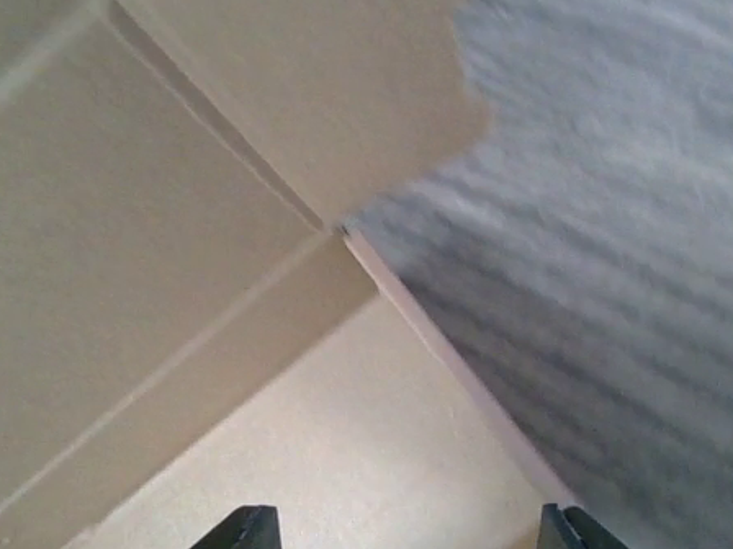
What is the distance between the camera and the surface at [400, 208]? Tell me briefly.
About 22.0 centimeters from the camera.
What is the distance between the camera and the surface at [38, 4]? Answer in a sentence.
It's roughly 8.9 centimeters from the lens.
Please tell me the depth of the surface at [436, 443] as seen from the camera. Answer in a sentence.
The camera is 19.7 centimeters from the surface at [436, 443].
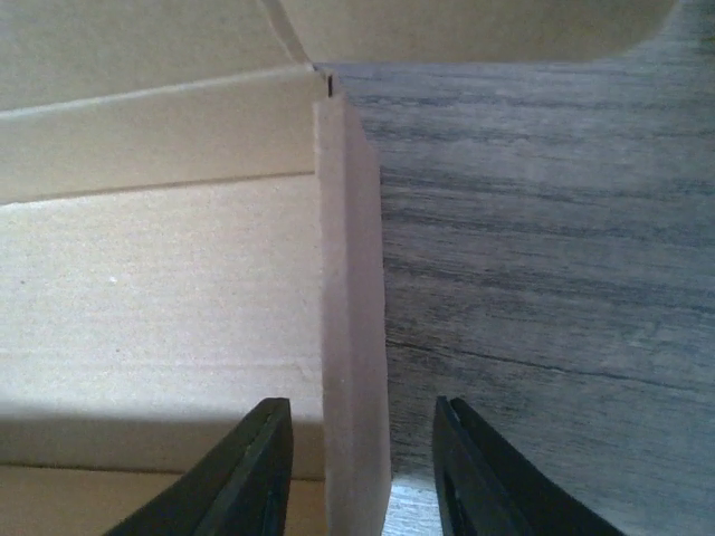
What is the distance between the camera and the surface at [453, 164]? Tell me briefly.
About 12.1 centimeters from the camera.
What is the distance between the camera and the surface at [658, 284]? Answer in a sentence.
It's roughly 11.0 centimeters from the lens.
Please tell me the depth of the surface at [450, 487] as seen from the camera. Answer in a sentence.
The camera is 8.6 centimeters from the surface at [450, 487].
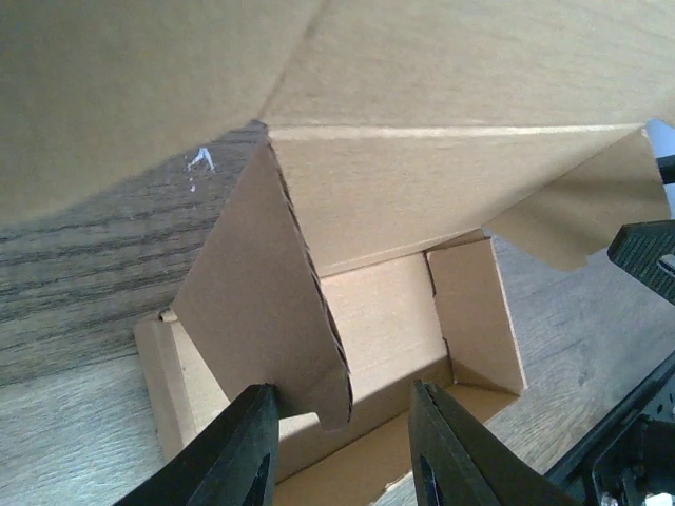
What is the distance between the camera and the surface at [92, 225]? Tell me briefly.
About 16.8 centimeters from the camera.
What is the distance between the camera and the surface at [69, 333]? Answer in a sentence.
It's roughly 15.9 centimeters from the lens.
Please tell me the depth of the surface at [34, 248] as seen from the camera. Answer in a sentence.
The camera is 15.6 centimeters from the surface at [34, 248].
